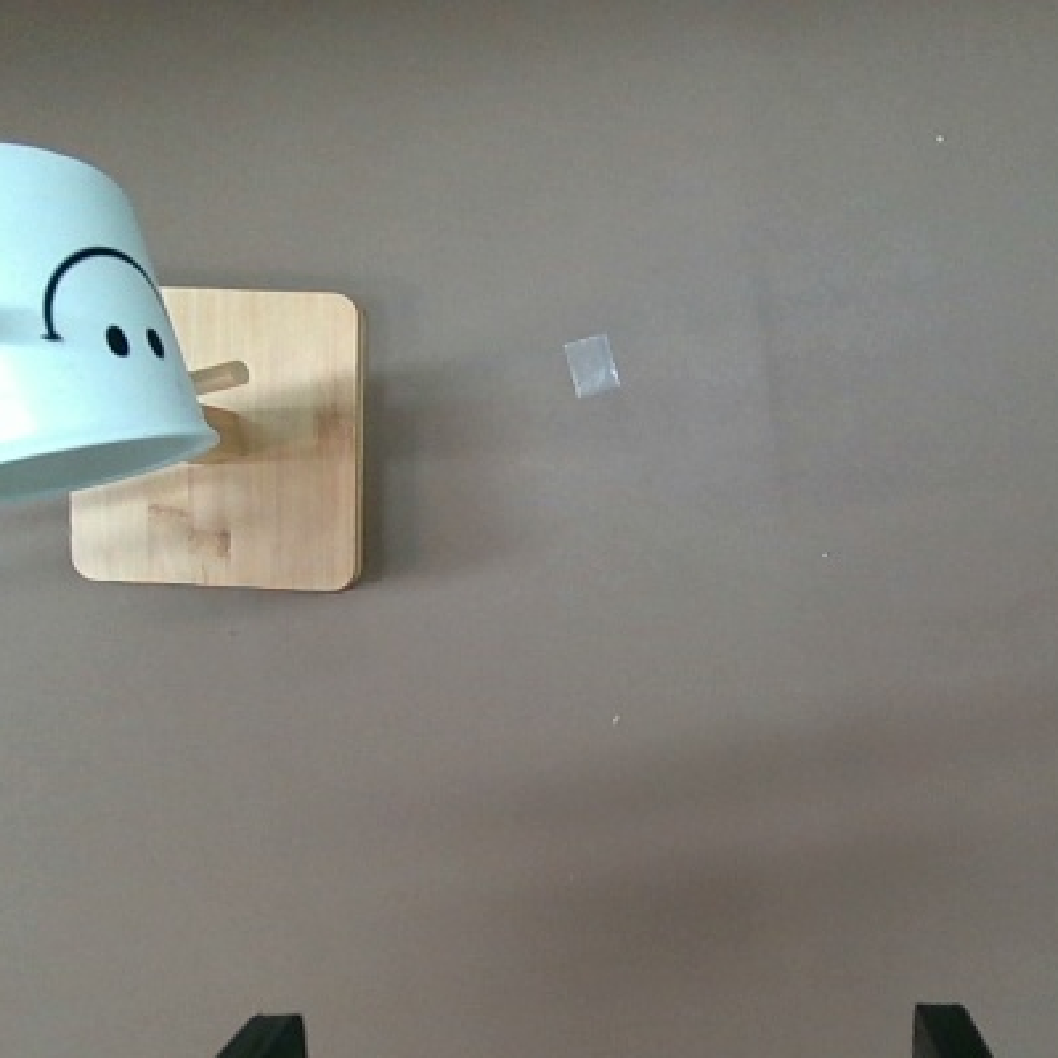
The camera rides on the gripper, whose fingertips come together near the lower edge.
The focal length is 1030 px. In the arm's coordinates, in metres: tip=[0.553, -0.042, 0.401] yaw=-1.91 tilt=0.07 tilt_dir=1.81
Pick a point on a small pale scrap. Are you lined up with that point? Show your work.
Small pale scrap: at (592, 369)
Where the gripper would land: (705, 666)
Gap right in the image ~ -0.059 m
Gap up in the image ~ 0.162 m
Image right, in the arm's axes = (cos(yaw), sin(yaw)) = (cos(-1.91), sin(-1.91)) = (-0.333, -0.943)
Image up, in the arm's axes = (-sin(yaw), cos(yaw)) = (0.943, -0.333)
Move = gap right * image right + gap up * image up = -0.059 * (-0.333, -0.943) + 0.162 * (0.943, -0.333) = (0.172, 0.002) m
Goal = tip + move = (0.553, -0.042) + (0.172, 0.002) = (0.725, -0.040) m
Distance to move = sqrt(0.172**2 + 0.002**2) = 0.172 m
Lined up (within 0.02 m)? 0.172 >= 0.02, so no
